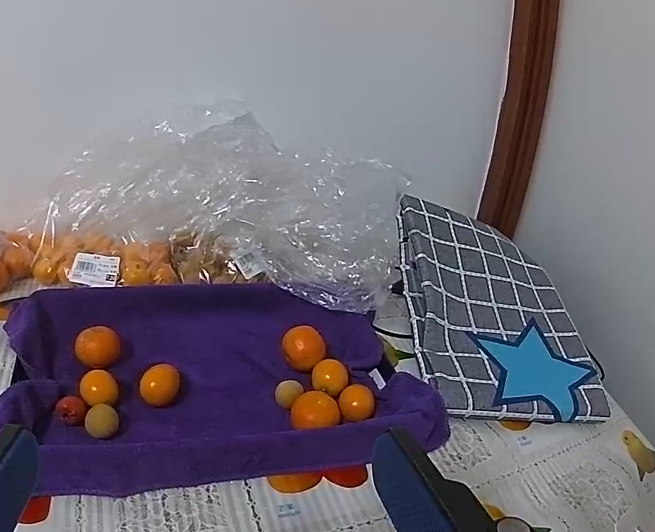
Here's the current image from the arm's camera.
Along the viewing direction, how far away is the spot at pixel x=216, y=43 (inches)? Approx. 21 inches
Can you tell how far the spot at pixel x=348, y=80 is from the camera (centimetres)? Approx. 63 centimetres
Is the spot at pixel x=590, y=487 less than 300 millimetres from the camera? Nope
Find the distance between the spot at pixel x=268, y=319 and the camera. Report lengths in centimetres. Approx. 50 centimetres
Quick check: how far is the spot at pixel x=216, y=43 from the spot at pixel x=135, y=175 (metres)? Approx. 0.20 metres
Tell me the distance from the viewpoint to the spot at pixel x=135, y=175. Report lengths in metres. Approx. 0.53 metres
